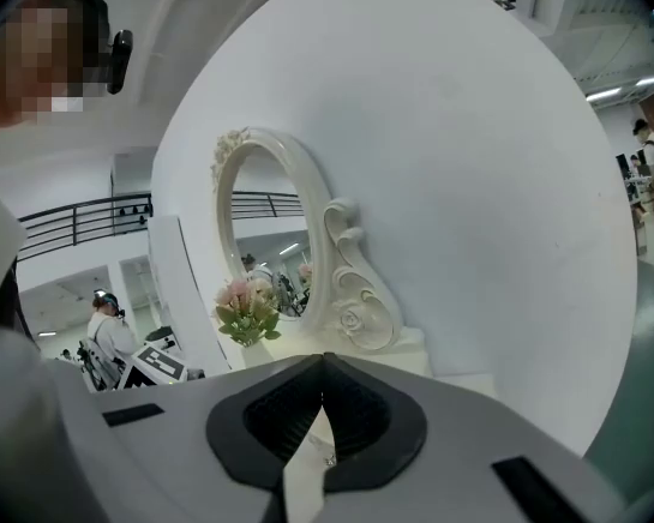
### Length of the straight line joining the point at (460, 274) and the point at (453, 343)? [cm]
About 14.0 centimeters, straight-line.

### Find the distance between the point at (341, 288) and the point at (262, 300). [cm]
Roughly 16.5 centimeters in a straight line.

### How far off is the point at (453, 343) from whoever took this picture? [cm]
I'd estimate 29.3 centimeters.

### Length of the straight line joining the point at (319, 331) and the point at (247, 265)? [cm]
~42.2 centimeters

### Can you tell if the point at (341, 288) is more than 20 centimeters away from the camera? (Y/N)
Y

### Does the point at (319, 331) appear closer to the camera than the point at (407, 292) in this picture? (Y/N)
N

